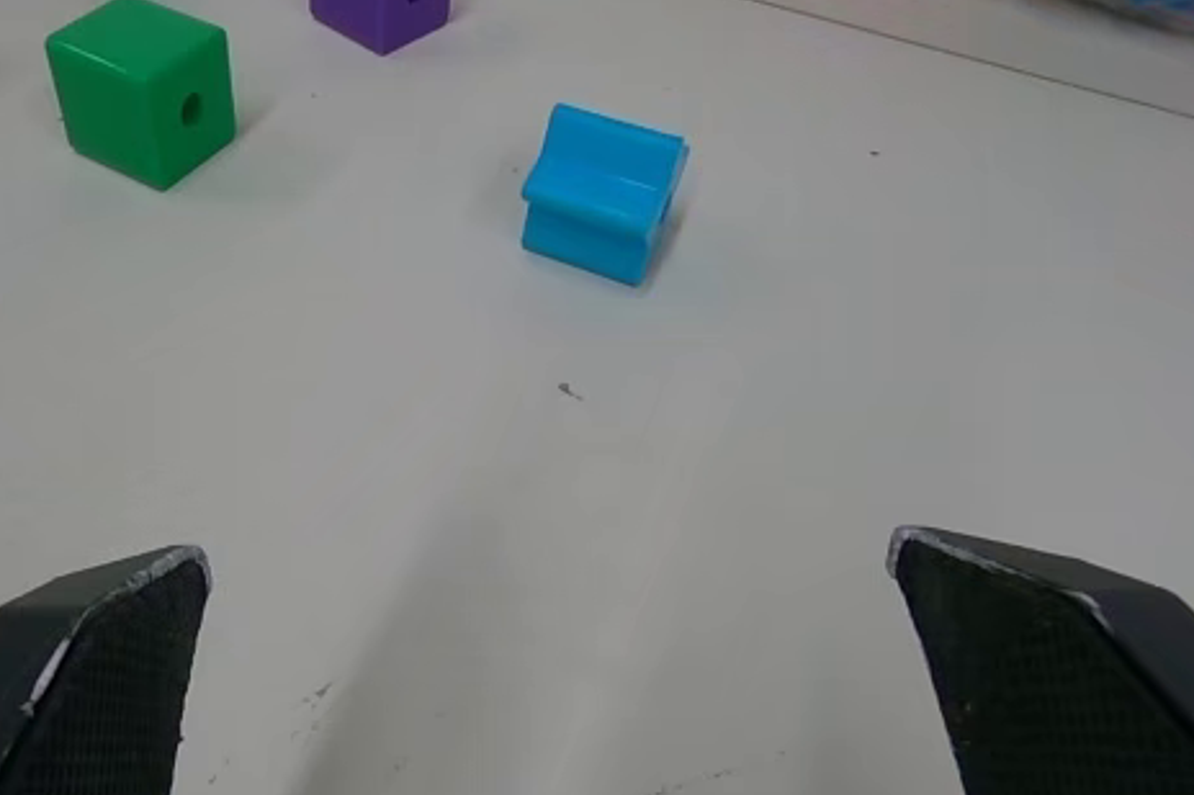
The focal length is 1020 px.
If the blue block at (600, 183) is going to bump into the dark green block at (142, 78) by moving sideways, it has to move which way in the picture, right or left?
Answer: left
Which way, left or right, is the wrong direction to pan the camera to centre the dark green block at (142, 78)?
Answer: right
